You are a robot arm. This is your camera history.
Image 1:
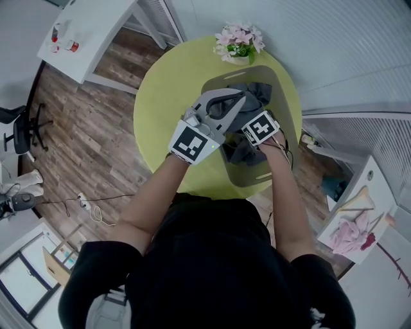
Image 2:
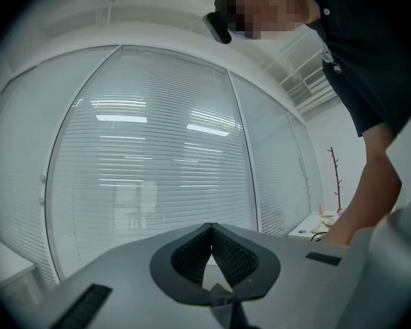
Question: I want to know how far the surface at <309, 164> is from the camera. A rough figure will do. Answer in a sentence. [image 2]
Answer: The camera is 1.21 meters from the surface at <309, 164>.

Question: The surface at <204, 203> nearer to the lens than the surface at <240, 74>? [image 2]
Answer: Yes.

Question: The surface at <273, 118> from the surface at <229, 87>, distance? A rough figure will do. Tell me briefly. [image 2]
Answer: Close to 0.60 meters.

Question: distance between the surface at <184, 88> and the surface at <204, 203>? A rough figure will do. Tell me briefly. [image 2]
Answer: Estimated: 0.72 meters.

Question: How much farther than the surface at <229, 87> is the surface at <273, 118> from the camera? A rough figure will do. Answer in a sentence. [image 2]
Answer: I'd say 0.18 meters.

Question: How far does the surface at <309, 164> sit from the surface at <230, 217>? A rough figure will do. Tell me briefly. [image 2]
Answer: 1.62 meters

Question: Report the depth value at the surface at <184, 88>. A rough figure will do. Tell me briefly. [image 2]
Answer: Looks like 0.64 meters.

